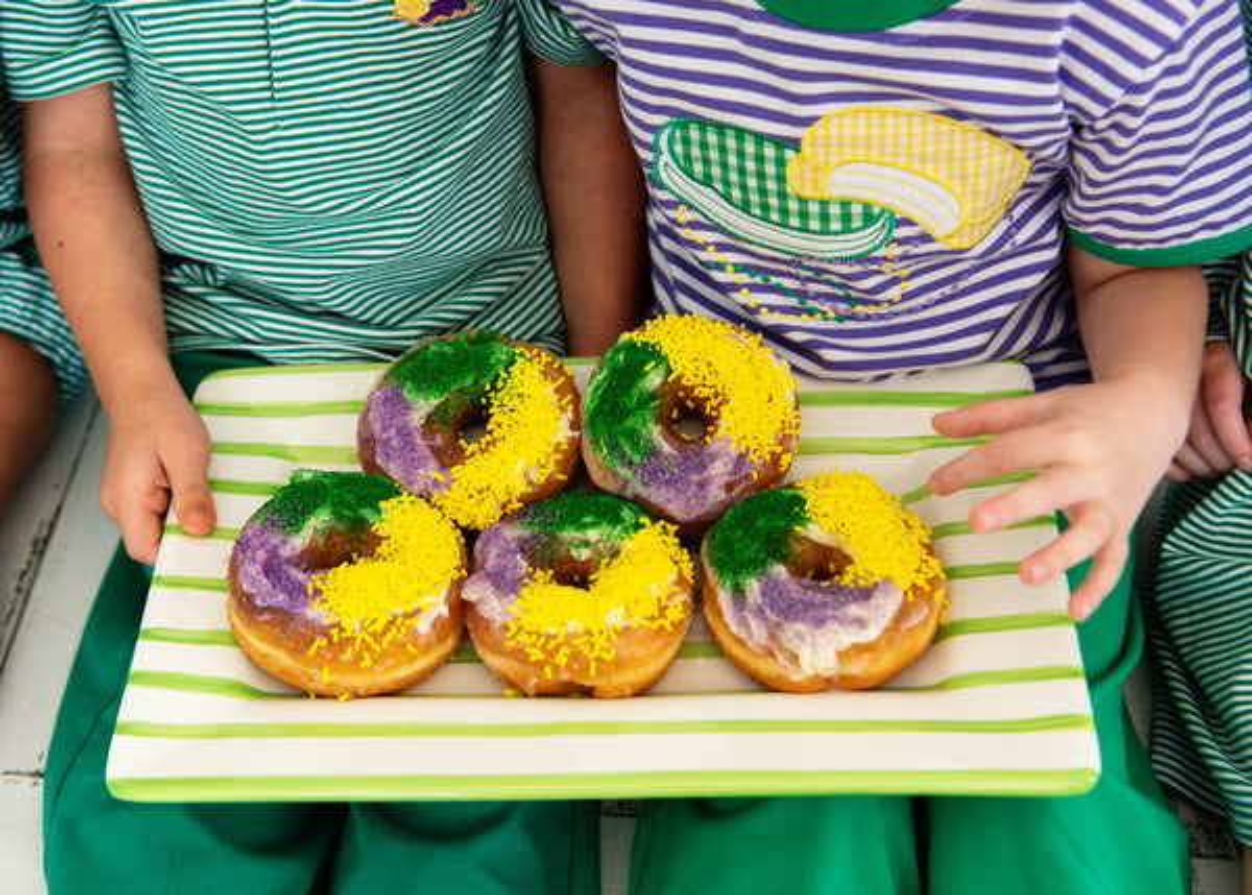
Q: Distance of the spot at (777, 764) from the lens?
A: about 0.634 metres
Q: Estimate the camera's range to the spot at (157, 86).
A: about 0.771 metres
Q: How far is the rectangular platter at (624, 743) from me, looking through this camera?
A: about 0.642 metres
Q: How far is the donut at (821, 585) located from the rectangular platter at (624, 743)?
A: about 0.096 metres
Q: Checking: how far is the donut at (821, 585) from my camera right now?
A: about 0.662 metres
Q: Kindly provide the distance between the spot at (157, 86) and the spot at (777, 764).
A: about 0.406 metres
